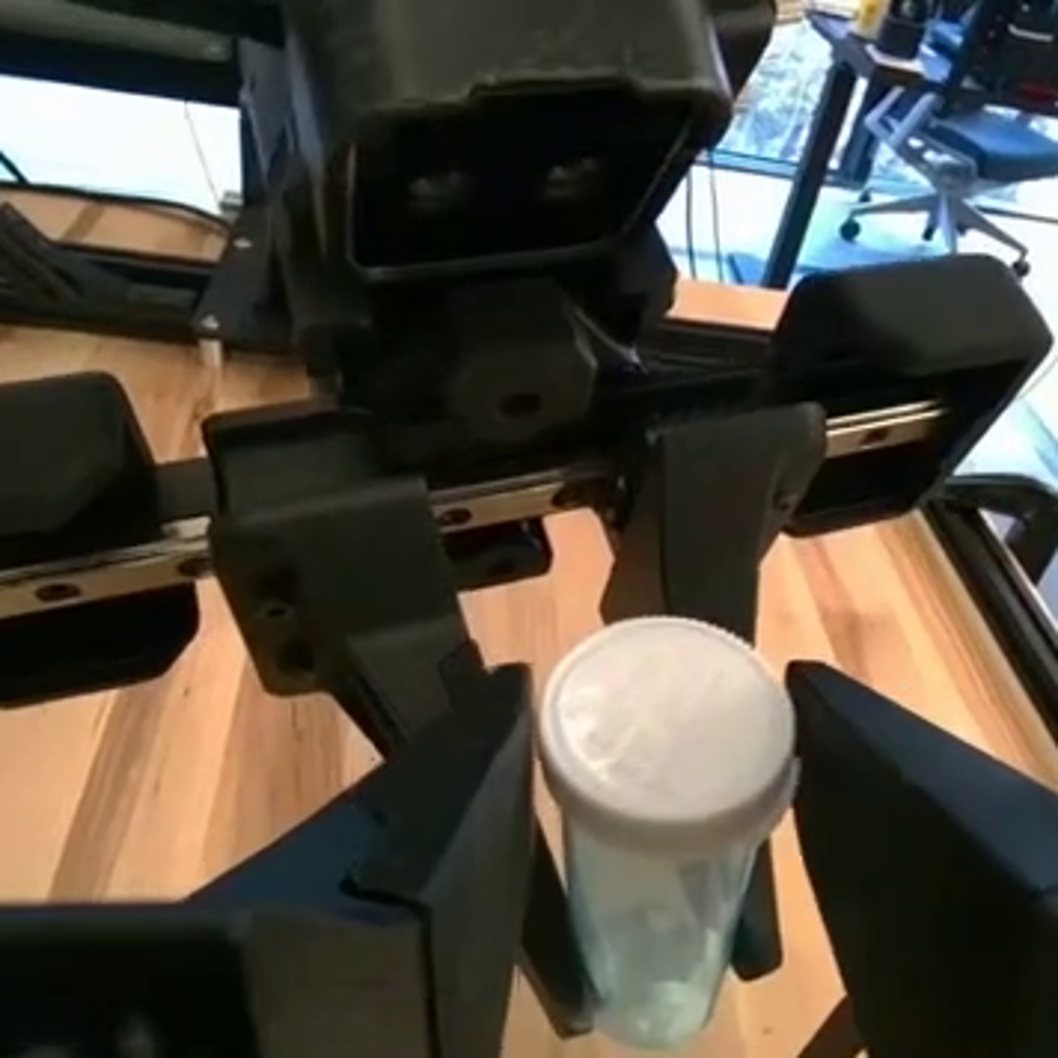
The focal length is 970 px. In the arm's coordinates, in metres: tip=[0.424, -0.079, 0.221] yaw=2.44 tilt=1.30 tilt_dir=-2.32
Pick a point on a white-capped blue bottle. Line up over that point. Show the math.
White-capped blue bottle: pixel (667, 717)
Going straight down, the gripper lands at: (678, 700)
Offset right in the picture ≈ -0.004 m
Offset up in the picture ≈ -0.010 m
Picture right, in the arm's axes = (cos(yaw), sin(yaw)) = (cos(2.44), sin(2.44)) = (-0.764, 0.645)
Picture up, in the arm's axes = (-sin(yaw), cos(yaw)) = (-0.645, -0.764)
Move = offset right × picture right + offset up × picture up = -0.004 × (-0.764, 0.645) + (-0.010) × (-0.645, -0.764) = (0.010, 0.005) m
Goal = tip + move = (0.424, -0.079) + (0.010, 0.005) = (0.434, -0.074) m
Distance to move = √(0.010² + 0.005²) = 0.011 m
Lined up already (within 0.02 m)? 0.011 < 0.02, so yes
